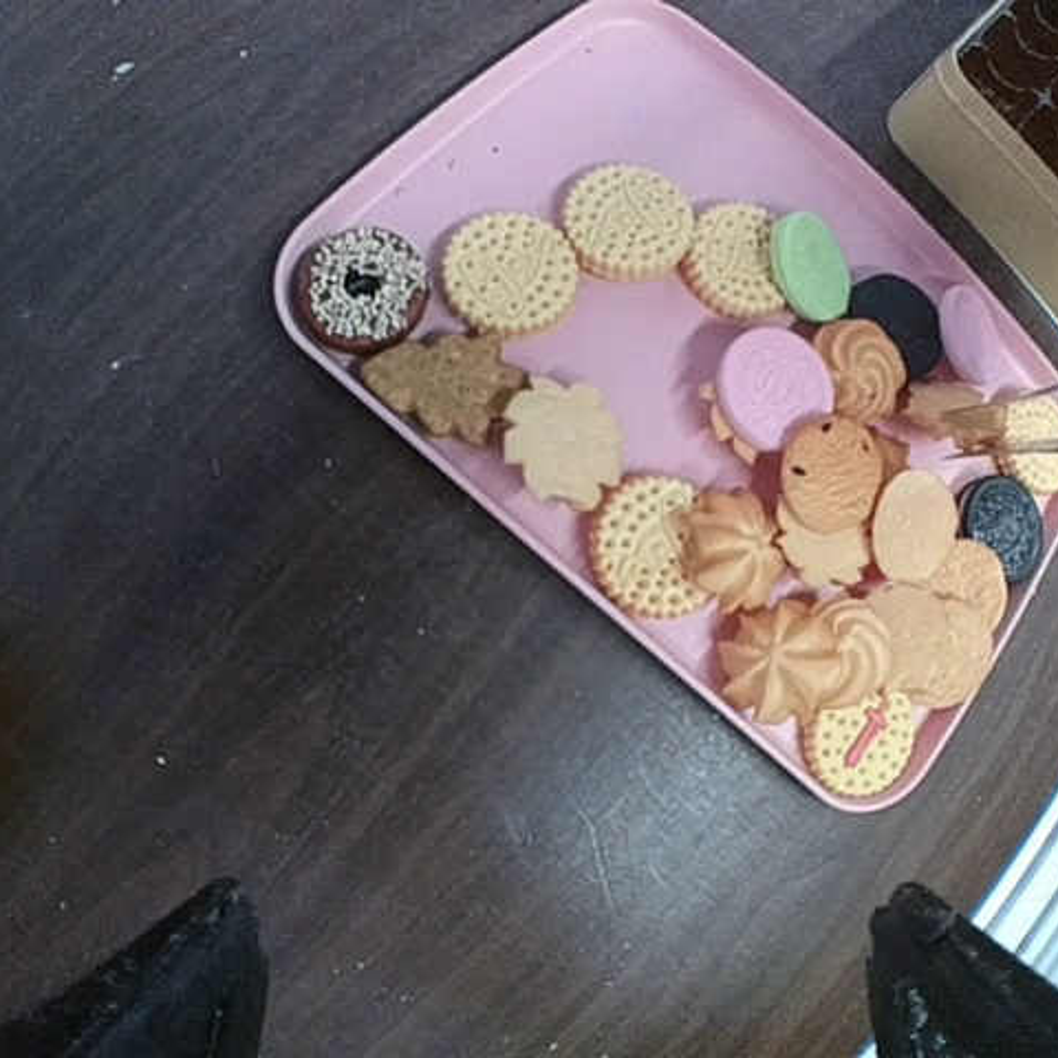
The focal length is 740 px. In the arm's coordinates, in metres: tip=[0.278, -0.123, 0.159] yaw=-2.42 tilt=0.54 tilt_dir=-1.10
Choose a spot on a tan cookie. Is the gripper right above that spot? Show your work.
Tan cookie: at (508, 265)
Where the gripper would land: (499, 755)
Error right in the picture: about 0.000 m
Error up in the picture: about 0.165 m
Picture right, in the arm's axes = (cos(yaw), sin(yaw)) = (cos(-2.42), sin(-2.42)) = (-0.751, -0.661)
Picture up, in the arm's axes = (-sin(yaw), cos(yaw)) = (0.661, -0.751)
Move = error right * picture right + error up * picture up = 0.000 * (-0.751, -0.661) + 0.165 * (0.661, -0.751) = (0.109, -0.124) m
Target = tip + move = (0.278, -0.123) + (0.109, -0.124) = (0.387, -0.247) m
Distance to move = sqrt(0.109^2 + (-0.124)^2) = 0.165 m
Lined up (within 0.02 m)? 0.165 >= 0.02, so no
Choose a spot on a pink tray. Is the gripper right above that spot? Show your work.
Pink tray: at (624, 82)
Where the gripper would land: (499, 755)
Error right in the picture: about 0.046 m
Error up in the picture: about 0.264 m
Picture right, in the arm's axes = (cos(yaw), sin(yaw)) = (cos(-2.42), sin(-2.42)) = (-0.751, -0.661)
Picture up, in the arm's axes = (-sin(yaw), cos(yaw)) = (0.661, -0.751)
Move = error right * picture right + error up * picture up = 0.046 * (-0.751, -0.661) + 0.264 * (0.661, -0.751) = (0.140, -0.229) m
Target = tip + move = (0.278, -0.123) + (0.140, -0.229) = (0.418, -0.352) m
Distance to move = sqrt(0.140^2 + (-0.229)^2) = 0.268 m
Lined up (within 0.02 m)? 0.268 >= 0.02, so no
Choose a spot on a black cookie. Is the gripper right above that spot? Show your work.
Black cookie: at (895, 303)
Where the gripper would land: (499, 755)
Error right in the picture: about 0.155 m
Error up in the picture: about 0.170 m
Picture right, in the arm's axes = (cos(yaw), sin(yaw)) = (cos(-2.42), sin(-2.42)) = (-0.751, -0.661)
Picture up, in the arm's axes = (-sin(yaw), cos(yaw)) = (0.661, -0.751)
Move = error right * picture right + error up * picture up = 0.155 * (-0.751, -0.661) + 0.170 * (0.661, -0.751) = (-0.004, -0.230) m
Target = tip + move = (0.278, -0.123) + (-0.004, -0.230) = (0.274, -0.353) m
Distance to move = sqrt((-0.004)^2 + (-0.230)^2) = 0.230 m
Lined up (within 0.02 m)? 0.230 >= 0.02, so no
